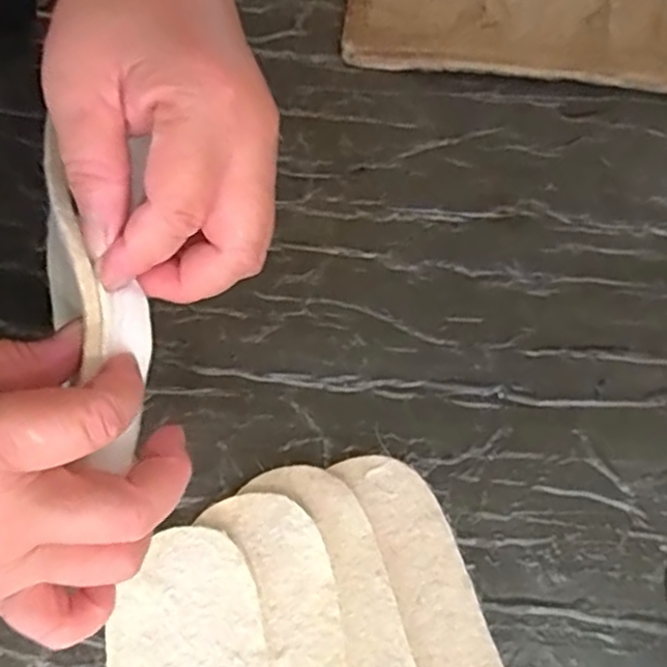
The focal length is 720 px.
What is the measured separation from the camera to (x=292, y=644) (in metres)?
0.28

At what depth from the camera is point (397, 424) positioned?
0.35 meters

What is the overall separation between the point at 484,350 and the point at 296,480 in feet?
0.39

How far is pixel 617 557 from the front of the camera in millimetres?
323

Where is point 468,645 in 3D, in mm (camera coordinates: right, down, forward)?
(57, 131, 290)

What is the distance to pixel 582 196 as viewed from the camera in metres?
0.41

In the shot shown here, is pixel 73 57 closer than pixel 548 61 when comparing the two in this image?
Yes

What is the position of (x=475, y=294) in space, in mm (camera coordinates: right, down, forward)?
(74, -19, 383)

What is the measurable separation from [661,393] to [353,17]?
27.9 centimetres

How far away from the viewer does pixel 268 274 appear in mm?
378

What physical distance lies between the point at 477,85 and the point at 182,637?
34.2cm

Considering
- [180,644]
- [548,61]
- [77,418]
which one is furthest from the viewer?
[548,61]

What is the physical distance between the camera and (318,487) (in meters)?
0.32

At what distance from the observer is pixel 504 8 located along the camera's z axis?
0.45 m

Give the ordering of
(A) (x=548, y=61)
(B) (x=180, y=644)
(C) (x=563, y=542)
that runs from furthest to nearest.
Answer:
(A) (x=548, y=61)
(C) (x=563, y=542)
(B) (x=180, y=644)

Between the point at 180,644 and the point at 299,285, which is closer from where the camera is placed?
the point at 180,644

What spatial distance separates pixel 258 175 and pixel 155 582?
0.555ft

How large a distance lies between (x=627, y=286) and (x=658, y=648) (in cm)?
18.2

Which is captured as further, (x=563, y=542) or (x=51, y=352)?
(x=563, y=542)

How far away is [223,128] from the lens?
242 mm

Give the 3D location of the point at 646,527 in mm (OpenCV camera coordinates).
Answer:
(145, 90, 330)

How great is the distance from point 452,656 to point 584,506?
0.10m

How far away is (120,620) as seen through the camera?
0.29 m
